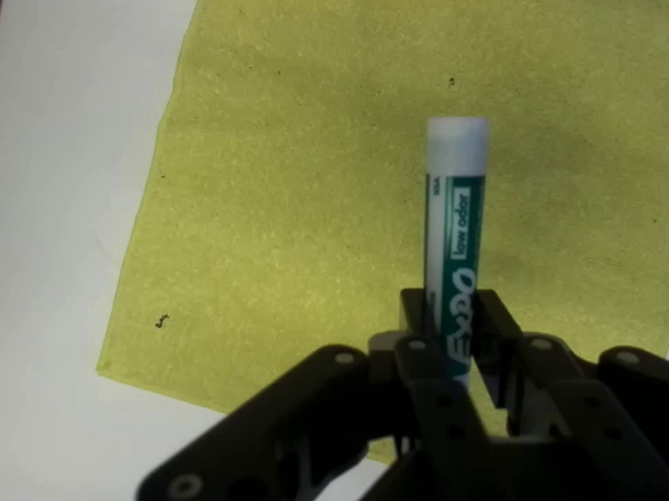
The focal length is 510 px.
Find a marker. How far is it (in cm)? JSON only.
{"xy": [456, 133], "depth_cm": 14.9}
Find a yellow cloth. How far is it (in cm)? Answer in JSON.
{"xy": [614, 84], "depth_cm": 27.8}
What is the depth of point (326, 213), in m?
0.298
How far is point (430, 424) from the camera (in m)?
0.091
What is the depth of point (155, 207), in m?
0.308
